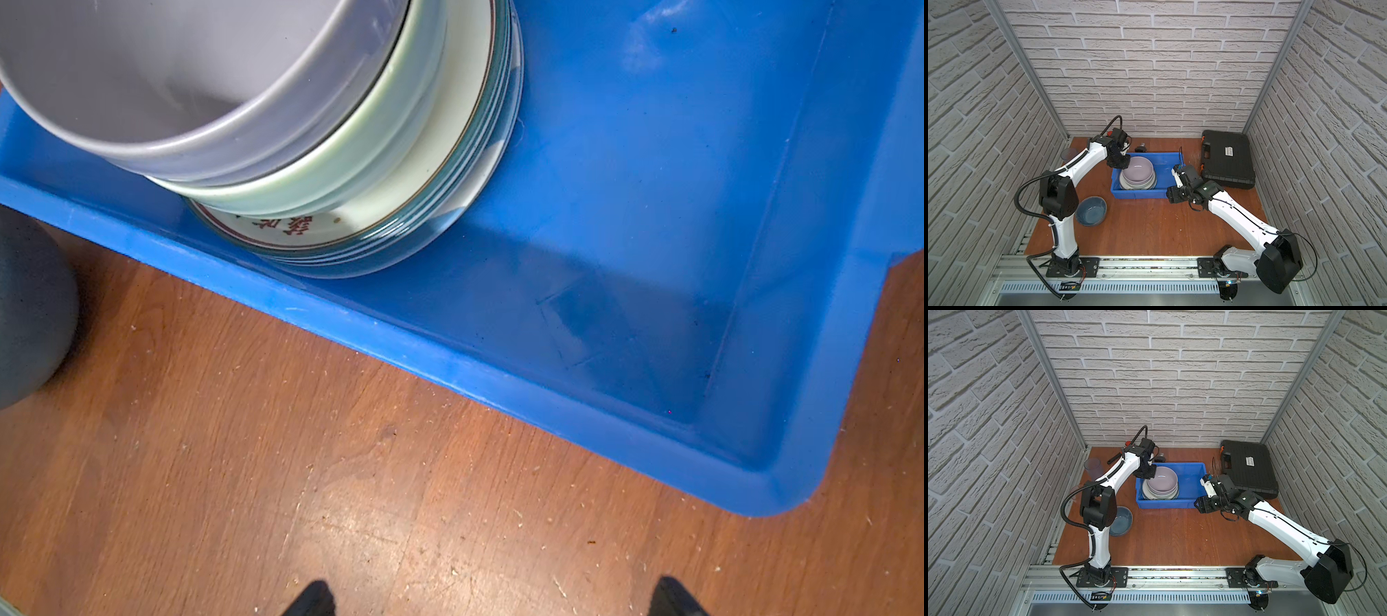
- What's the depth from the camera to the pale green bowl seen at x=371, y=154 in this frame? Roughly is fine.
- 18 centimeters
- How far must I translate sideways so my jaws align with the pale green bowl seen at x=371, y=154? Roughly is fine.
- left 4 centimeters
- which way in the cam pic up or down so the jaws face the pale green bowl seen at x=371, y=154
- up
